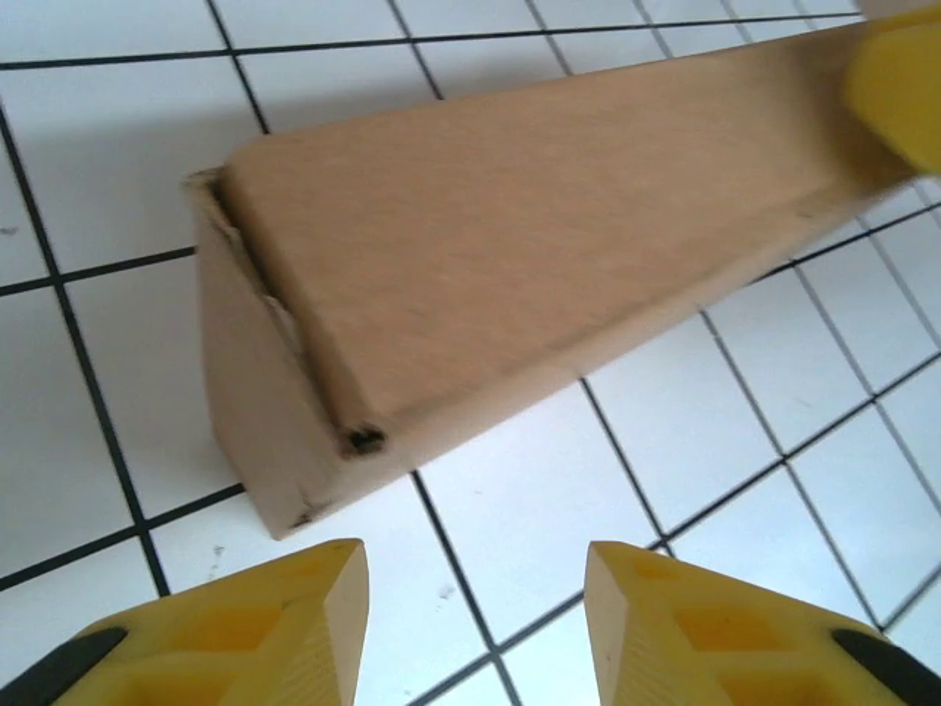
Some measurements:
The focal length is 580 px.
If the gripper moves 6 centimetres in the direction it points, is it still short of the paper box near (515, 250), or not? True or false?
false

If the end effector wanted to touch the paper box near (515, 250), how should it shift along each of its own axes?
0.7 centimetres right; 4.4 centimetres up; 3.1 centimetres forward

